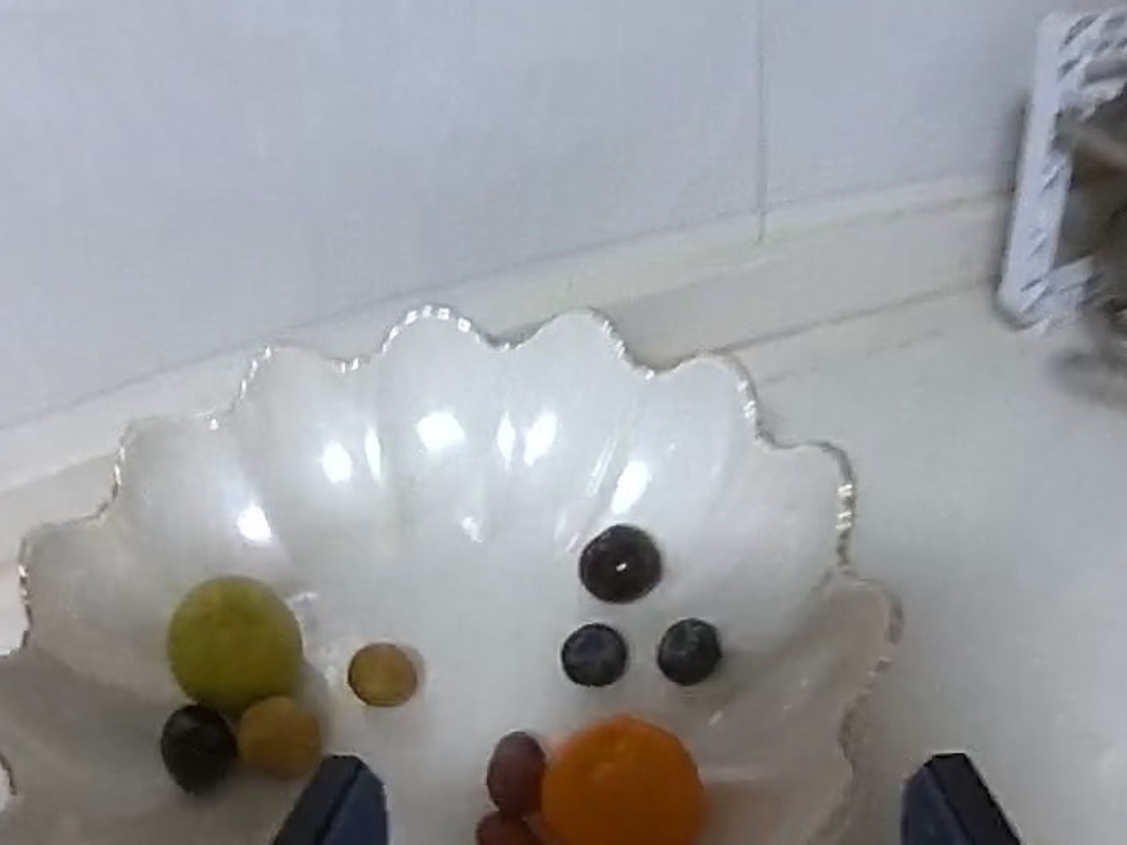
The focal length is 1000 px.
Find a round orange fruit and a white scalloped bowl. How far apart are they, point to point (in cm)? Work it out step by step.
Round orange fruit: pixel (624, 800), depth ≈ 26.0 cm
White scalloped bowl: pixel (418, 494), depth ≈ 38.0 cm
Gap across the image ≈ 11.7 cm
Depth gap = 38.0 - 26.0 = 12.0 cm
Distance = √(gap across the image² + depth gap²) = √(11.7² + 12.0²) = 16.8 cm
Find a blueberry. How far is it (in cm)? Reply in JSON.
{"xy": [597, 655], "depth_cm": 31.9}
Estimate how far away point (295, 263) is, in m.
0.379
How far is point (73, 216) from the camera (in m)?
0.326
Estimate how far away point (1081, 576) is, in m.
0.359
